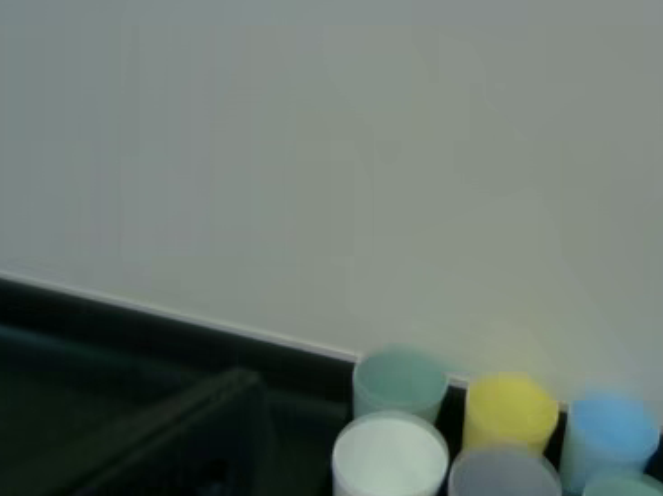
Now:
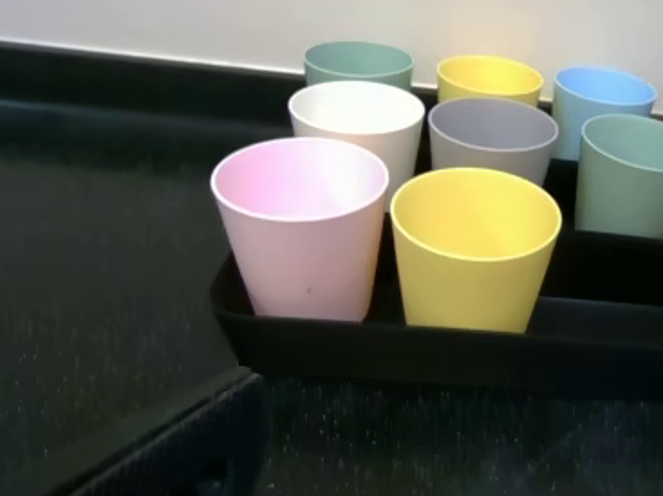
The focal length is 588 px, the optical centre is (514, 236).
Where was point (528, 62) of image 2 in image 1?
[549, 383]
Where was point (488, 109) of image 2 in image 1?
[504, 462]
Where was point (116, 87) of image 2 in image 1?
[186, 356]
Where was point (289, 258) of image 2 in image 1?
out of view
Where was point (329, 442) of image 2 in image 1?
out of view
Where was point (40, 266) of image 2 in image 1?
out of view
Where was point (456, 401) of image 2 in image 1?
out of view
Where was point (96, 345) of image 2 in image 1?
out of view
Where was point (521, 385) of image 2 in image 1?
out of view
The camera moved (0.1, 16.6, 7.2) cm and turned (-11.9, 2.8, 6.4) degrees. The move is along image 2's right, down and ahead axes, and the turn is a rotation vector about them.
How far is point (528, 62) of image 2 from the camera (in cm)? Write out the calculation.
Match in image 1: (549, 383)
Lens distortion: small
Without the rotation = (549, 383) rotated by (11.9, -2.8, -6.4) degrees = (529, 255)
Parallax in y = 255 - 62 = 193 px
Pixels from centre = 255 - 236 = 19 px
Depth = (focal length × move down - pixels from centre × move ahead) / parallax = (588 × 16.6 - 19 × 7.2) / 193 = (9760.8 - 136.8) / 193 = 9624 / 193 = 49.9 cm
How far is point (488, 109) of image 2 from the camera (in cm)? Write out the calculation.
Match in image 1: (504, 462)
Lens distortion: small
Without the rotation = (504, 462) rotated by (11.9, -2.8, -6.4) degrees = (494, 332)
Parallax in y = 332 - 109 = 223 px
Pixels from centre = 332 - 236 = 96 px
Depth = (focal length × move down - pixels from centre × move ahead) / parallax = (588 × 16.6 - 96 × 7.2) / 223 = (9760.8 - 691.2) / 223 = 9069.6 / 223 = 40.7 cm
